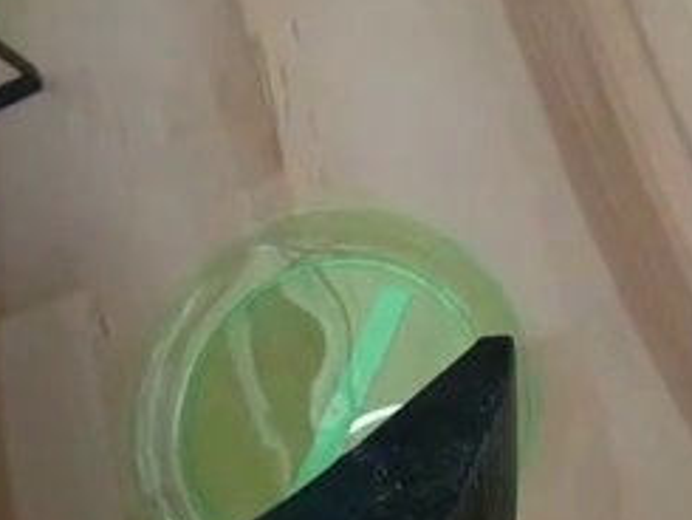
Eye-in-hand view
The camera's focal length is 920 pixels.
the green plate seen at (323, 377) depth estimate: 0.368 m.
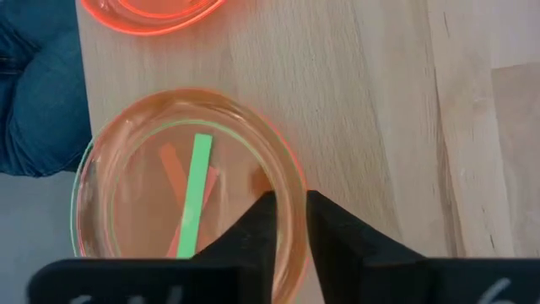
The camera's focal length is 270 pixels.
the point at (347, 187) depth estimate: 0.147 m.
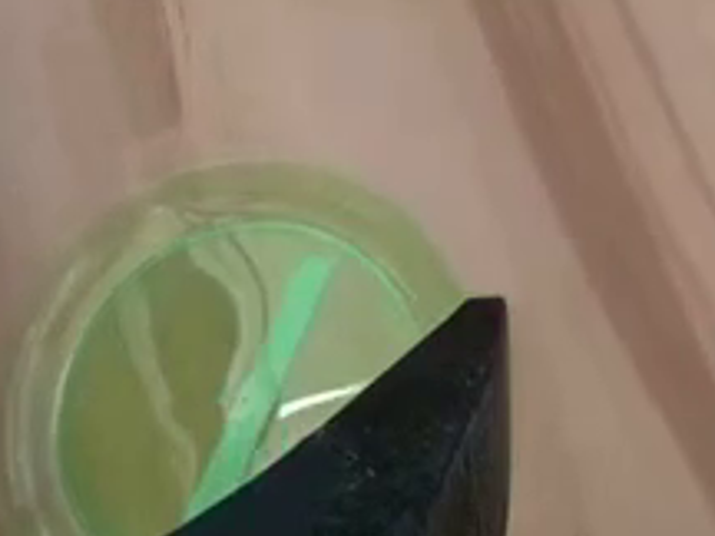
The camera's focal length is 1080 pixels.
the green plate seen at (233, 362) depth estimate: 0.369 m.
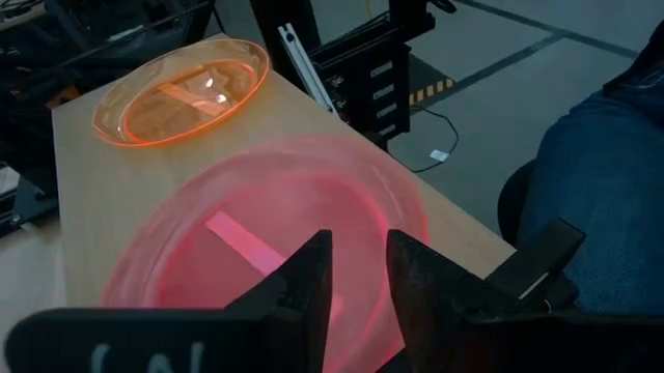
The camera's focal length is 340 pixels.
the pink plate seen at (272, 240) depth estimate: 0.184 m.
